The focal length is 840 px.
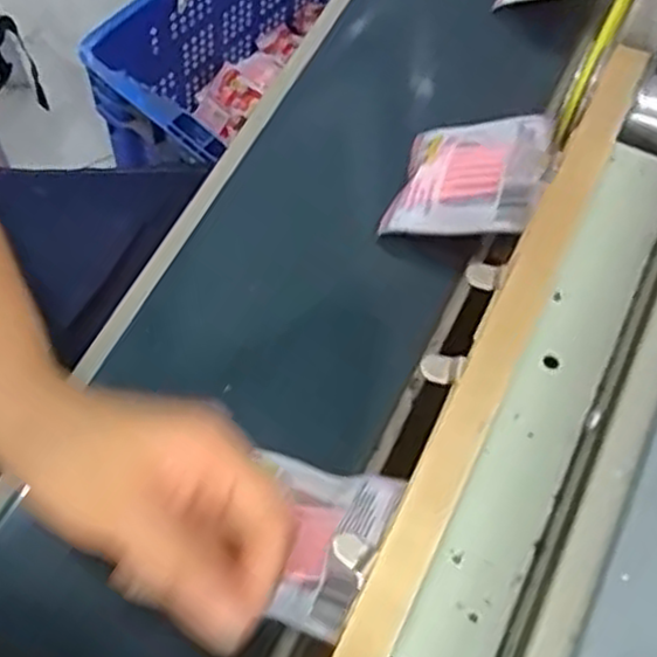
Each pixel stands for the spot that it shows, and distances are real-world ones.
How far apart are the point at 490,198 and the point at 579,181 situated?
63mm

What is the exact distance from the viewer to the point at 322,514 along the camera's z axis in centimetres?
34.9

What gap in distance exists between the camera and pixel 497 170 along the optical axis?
42.1 centimetres

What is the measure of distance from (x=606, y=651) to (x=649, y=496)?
48mm

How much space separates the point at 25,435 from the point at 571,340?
20.0 centimetres

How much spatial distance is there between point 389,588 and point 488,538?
0.038 m

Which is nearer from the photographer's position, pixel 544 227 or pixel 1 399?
pixel 1 399

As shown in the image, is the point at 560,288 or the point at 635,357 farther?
the point at 560,288

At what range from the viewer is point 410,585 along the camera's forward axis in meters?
0.276

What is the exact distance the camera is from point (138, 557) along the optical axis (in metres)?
0.283

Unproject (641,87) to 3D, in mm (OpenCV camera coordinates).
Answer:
(135, -106, 388)

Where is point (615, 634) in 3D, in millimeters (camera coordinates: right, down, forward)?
(76, 82, 240)

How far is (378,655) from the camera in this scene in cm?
26.5

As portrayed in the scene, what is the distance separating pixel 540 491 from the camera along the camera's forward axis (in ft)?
0.971

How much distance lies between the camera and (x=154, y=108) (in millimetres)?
870

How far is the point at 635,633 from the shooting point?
240 millimetres

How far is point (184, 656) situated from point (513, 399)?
22.6 centimetres

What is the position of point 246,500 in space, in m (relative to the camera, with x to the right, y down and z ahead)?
(-0.029, 0.059, 0.291)

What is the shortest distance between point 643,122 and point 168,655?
337 mm

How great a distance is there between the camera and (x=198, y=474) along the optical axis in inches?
11.28

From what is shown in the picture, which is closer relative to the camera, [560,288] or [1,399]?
[1,399]
